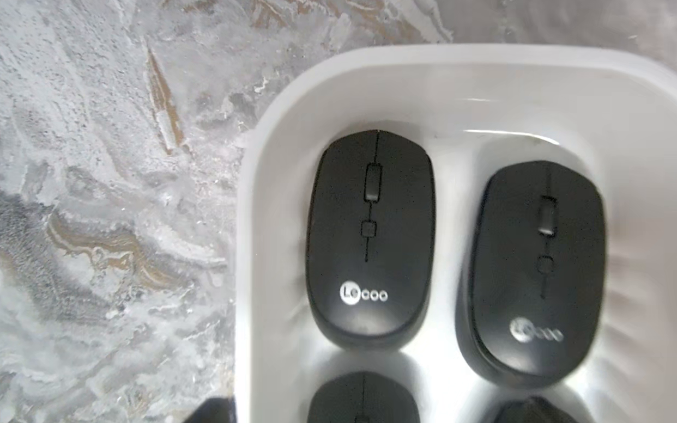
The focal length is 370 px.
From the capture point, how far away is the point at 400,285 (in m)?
0.152

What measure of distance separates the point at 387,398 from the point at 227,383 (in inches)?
3.56

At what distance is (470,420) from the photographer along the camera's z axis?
0.181 metres

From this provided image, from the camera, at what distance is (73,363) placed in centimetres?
22.3

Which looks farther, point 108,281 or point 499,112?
point 108,281

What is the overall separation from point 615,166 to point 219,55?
197 millimetres

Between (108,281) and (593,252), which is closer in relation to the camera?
(593,252)

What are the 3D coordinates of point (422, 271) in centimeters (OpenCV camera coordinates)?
(3.6, 2.4, 15.2)

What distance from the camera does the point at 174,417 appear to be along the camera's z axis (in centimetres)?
21.3

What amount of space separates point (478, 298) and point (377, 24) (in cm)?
12.9

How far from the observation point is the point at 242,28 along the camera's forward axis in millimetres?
192

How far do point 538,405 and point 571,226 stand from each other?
0.084 m

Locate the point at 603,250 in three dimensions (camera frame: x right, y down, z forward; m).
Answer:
(0.111, 0.015, 0.141)

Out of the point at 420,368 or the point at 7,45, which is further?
the point at 7,45

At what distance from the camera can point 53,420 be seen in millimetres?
228

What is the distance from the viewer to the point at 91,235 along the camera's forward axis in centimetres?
21.6

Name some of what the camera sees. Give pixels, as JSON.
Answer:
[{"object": "white storage box", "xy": [484, 64]}]

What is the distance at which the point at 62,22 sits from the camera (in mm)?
211
